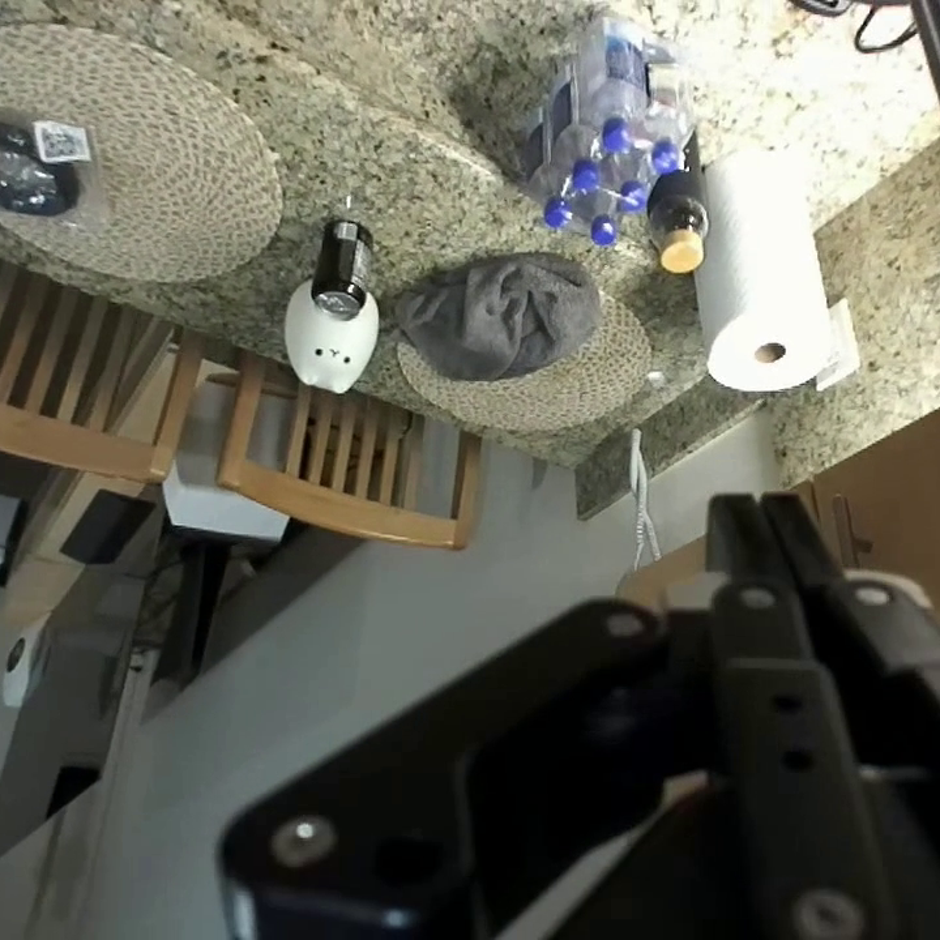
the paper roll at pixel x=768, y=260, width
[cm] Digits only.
15.6
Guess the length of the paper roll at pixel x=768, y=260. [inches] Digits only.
12.4
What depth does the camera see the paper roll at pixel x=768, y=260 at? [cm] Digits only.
116.1
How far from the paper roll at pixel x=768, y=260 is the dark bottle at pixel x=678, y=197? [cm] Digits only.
14.0
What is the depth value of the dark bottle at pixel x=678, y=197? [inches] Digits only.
43.5
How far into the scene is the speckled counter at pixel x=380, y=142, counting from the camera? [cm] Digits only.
109.1
